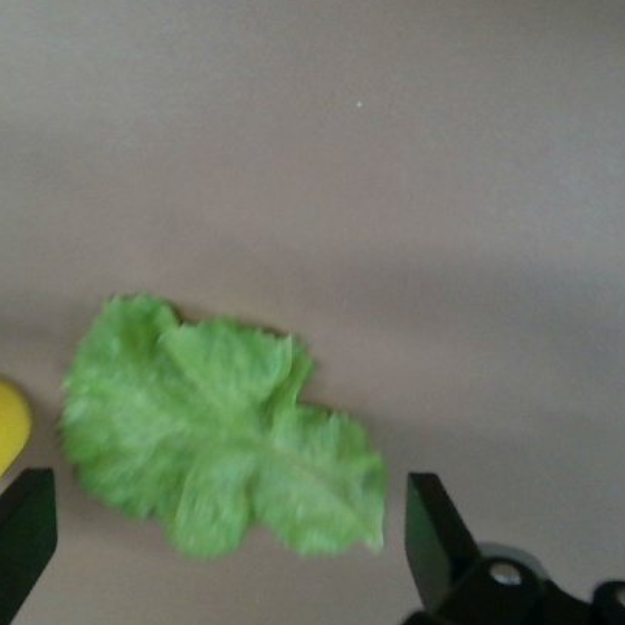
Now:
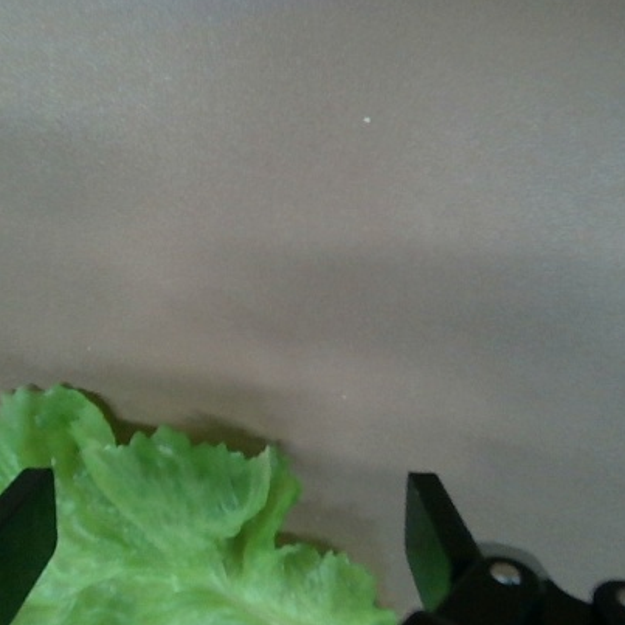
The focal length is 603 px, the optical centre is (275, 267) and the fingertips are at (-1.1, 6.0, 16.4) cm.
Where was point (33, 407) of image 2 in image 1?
[126, 309]
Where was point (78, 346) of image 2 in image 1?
[156, 270]
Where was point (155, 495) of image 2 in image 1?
[214, 364]
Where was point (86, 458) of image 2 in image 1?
[164, 340]
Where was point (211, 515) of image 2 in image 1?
[251, 381]
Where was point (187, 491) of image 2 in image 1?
[235, 362]
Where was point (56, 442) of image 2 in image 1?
[144, 332]
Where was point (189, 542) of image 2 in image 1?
[236, 401]
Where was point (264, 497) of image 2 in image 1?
[288, 369]
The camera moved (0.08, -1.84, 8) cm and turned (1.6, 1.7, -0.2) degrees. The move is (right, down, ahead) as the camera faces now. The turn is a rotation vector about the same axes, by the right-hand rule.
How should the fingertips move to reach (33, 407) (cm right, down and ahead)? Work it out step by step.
Match in image 1: (126, 309)
Lens distortion: small
With the camera's turn undone = (126, 309) rotated by (-1.6, -1.7, 0.2) degrees = (106, 326)
Shift in y = 326 - 407 = -81 px
Pixels from centre = 326 - 267 = 59 px
Depth = (focal length * move down - pixels from centre * move ahead) / shift = (603 * (-1.84) - 59 * 8) / (-81) = (-1109.52 - 472) / (-81) = -1581.52 / (-81) = 19.5 cm
Right of the camera = (x - centre x) * depth / focal length = (33 - 275) * 19.5 / 603 = -7.8 cm
Down from the camera = (y - centre y) * depth / focal length = (407 - 267) * 19.5 / 603 = 4.5 cm
From the fingertips = (right, down, depth) - fingertips = (-7.8, 4.5, 19.5) - (-1.1, 6.0, 16.4) = (-6.7, -1.5, 3.1) cm
Between the fingers? no
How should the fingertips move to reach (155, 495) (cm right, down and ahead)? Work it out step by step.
Match in image 1: (214, 364)
Lens distortion: small
With the camera's turn undone = (214, 364) rotated by (-1.6, -1.7, 0.2) degrees = (195, 381)
Shift in y = 381 - 495 = -114 px
Pixels from centre = 381 - 267 = 114 px
Depth = (focal length * move down - pixels from centre * move ahead) / shift = (603 * (-1.84) - 114 * 8) / (-114) = (-1109.52 - 912) / (-114) = -2021.52 / (-114) = 17.7 cm
Right of the camera = (x - centre x) * depth / focal length = (155 - 275) * 17.7 / 603 = -3.5 cm
Down from the camera = (y - centre y) * depth / focal length = (495 - 267) * 17.7 / 603 = 6.7 cm
From the fingertips = (right, down, depth) - fingertips = (-3.5, 6.7, 17.7) - (-1.1, 6.0, 16.4) = (-2.4, 0.7, 1.3) cm
Between the fingers? maybe
